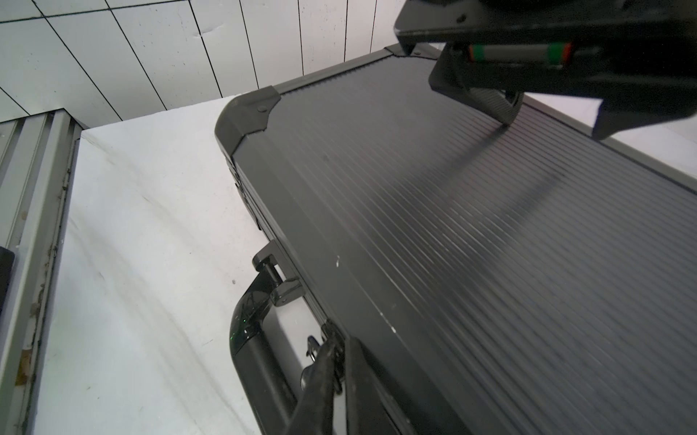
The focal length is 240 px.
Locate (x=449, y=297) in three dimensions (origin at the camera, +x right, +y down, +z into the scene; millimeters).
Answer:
(43, 30, 96)

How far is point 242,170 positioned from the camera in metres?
0.146

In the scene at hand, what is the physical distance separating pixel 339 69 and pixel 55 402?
282 mm

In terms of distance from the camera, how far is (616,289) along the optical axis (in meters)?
0.102

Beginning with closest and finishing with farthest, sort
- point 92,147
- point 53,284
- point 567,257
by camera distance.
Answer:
point 567,257 → point 53,284 → point 92,147

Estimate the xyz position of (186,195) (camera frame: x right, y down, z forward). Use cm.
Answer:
(-15.7, -1.9, 24.8)

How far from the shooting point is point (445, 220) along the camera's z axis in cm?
11.7

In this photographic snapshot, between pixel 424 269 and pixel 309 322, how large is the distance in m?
0.114

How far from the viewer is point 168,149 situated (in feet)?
0.946

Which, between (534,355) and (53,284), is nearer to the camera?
(534,355)

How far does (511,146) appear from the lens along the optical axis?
0.498ft

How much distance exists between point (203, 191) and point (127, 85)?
22.3cm

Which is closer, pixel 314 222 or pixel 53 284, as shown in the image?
pixel 314 222

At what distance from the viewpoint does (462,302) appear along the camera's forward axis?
96 mm

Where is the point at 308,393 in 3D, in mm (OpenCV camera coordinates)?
(-9, 46, 68)

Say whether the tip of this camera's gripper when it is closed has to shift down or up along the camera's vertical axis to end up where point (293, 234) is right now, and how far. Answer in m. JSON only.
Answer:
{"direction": "up", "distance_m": 0.042}

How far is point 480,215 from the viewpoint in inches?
4.70

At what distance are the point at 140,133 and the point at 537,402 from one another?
413 mm

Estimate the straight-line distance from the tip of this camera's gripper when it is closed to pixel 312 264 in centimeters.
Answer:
3.7

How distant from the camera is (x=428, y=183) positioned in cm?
13.0

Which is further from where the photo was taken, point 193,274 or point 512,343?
point 193,274

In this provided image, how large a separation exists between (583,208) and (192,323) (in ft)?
0.829

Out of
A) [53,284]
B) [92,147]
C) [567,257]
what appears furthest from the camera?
[92,147]

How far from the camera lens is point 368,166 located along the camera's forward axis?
13.6 centimetres

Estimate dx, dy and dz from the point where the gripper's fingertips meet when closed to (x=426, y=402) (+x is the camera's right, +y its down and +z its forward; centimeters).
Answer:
(2.8, 0.8, -1.4)

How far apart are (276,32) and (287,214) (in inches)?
14.19

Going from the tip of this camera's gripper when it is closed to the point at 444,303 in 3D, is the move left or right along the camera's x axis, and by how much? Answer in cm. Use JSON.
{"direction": "right", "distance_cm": 4.0}
